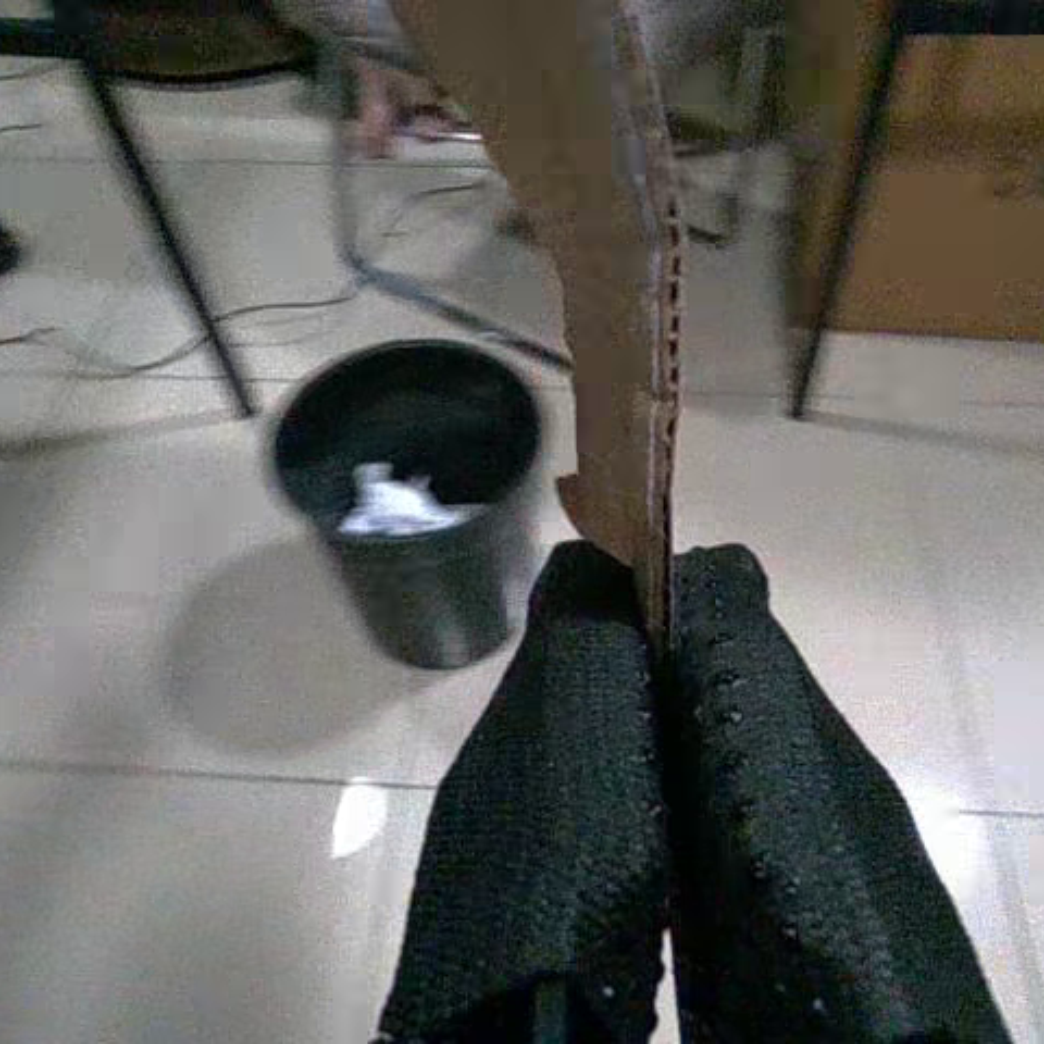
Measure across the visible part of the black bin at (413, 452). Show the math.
Real size: about 28.5 cm
Endpoints: (354, 356), (512, 614)
Size in the image = sqrt((512 - 354)^2 + (614 - 356)^2) = 303 px
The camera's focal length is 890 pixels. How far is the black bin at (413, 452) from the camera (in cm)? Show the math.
Distance = focal length * real size / size in the image = 890 * 28.5 / 303 = 83.7 cm
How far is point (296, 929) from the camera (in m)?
0.758
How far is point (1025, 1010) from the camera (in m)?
0.712
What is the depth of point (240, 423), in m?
1.100
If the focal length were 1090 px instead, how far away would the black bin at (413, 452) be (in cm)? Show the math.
Distance = focal length * real size / size in the image = 1090 * 28.5 / 303 = 102.5 cm
